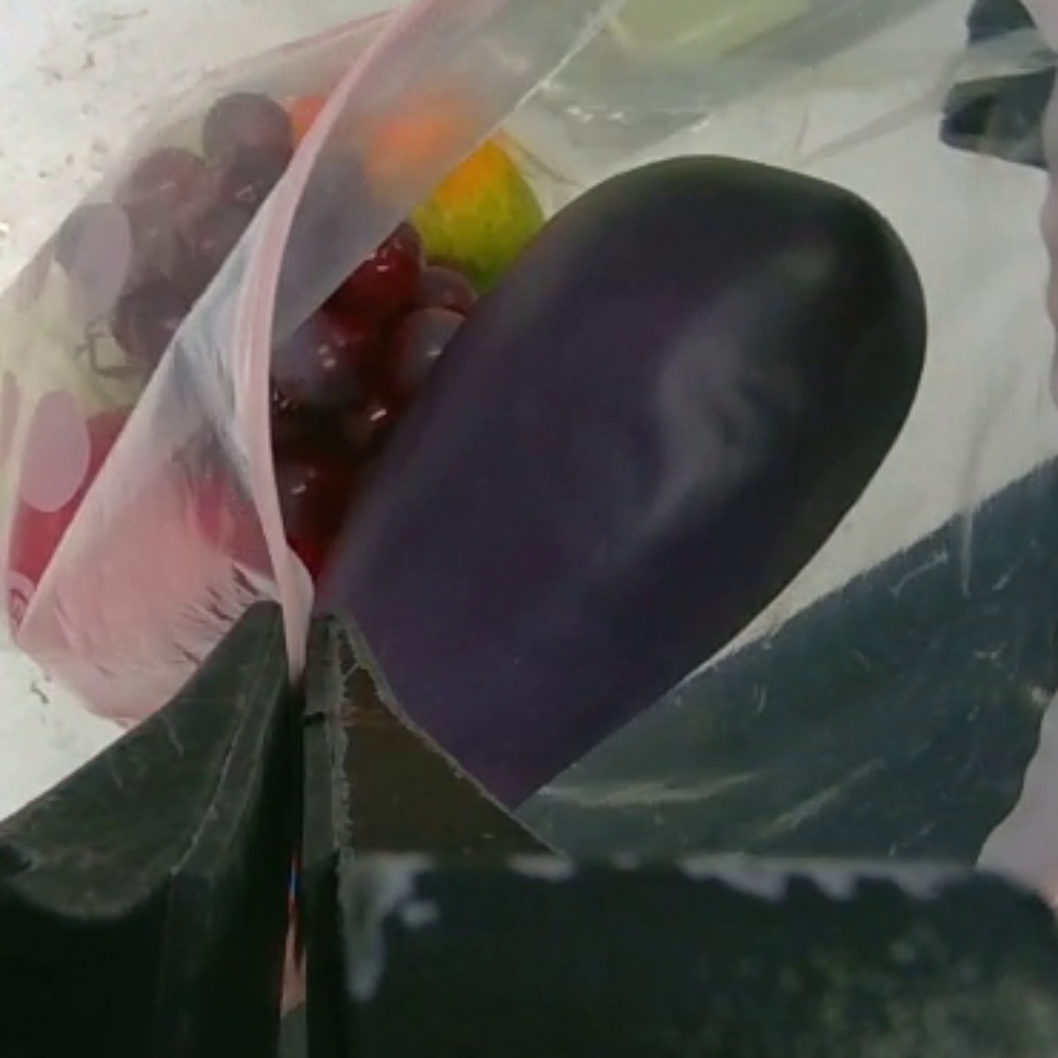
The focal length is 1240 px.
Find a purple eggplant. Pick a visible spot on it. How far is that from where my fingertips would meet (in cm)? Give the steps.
Where the fingertips would meet: at (305, 633), depth ≈ 14.9 cm
Purple eggplant: at (661, 407), depth ≈ 19.0 cm
Ahead = object depth − fingertip depth = 19.0 − 14.9 = 4.1 cm
Right of the fingertips ≈ 5.3 cm
Down from the fingertips ≈ -3.0 cm
Straight-line distance = √(ahead² + right² + down²) = √(4.1² + 5.3² + (-3.0)²) = 7.3 cm
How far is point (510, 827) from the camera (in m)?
0.081
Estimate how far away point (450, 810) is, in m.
0.085
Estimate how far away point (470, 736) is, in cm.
20.0
